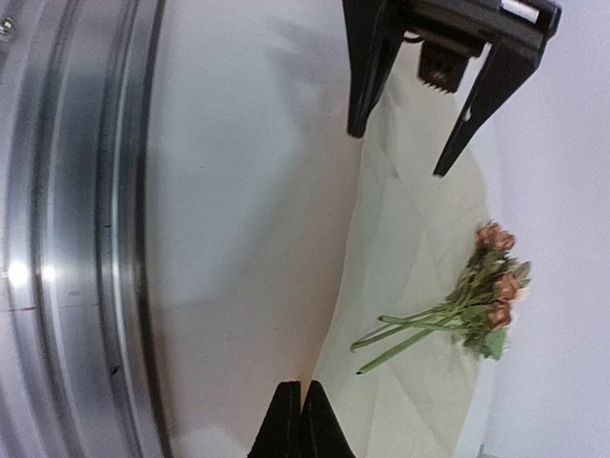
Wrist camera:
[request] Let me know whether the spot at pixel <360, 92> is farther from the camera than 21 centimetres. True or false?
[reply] False
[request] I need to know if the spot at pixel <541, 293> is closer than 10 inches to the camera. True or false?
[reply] False
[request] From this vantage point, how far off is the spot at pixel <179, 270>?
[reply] It's 16.1 centimetres away.
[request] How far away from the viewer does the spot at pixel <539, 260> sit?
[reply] It's 60.3 centimetres away.
